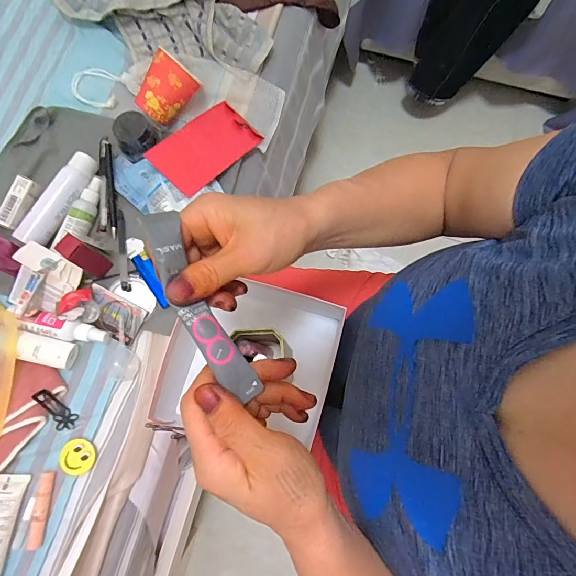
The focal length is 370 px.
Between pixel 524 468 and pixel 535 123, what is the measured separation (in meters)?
1.297

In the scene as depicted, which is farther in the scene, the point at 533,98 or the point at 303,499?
the point at 533,98

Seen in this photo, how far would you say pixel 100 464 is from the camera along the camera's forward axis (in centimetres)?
47.3

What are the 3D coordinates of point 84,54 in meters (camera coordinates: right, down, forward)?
(-0.328, -0.377, 0.597)

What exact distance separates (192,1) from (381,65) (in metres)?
0.734

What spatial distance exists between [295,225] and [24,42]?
2.195ft

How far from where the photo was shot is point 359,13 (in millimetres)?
962

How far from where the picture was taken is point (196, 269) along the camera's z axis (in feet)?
0.781

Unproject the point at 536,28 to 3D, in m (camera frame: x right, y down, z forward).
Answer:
(0.610, -0.636, 0.907)

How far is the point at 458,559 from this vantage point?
21.2cm

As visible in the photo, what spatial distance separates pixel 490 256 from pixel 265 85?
0.487 m

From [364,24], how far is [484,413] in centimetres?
111.1

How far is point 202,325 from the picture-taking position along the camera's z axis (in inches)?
9.35

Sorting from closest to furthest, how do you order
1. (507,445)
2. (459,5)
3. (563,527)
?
(563,527) < (507,445) < (459,5)

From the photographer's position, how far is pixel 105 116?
1.878 feet

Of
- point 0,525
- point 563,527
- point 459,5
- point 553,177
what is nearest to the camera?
point 563,527

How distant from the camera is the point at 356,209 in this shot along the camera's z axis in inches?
11.88

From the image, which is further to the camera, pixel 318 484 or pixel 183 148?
pixel 183 148

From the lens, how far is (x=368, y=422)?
0.977 feet

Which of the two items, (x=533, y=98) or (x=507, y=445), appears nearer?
(x=507, y=445)

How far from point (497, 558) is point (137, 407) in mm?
430

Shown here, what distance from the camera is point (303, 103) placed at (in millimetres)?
767

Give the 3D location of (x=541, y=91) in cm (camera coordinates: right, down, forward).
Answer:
(74.1, -57.3, 108.2)
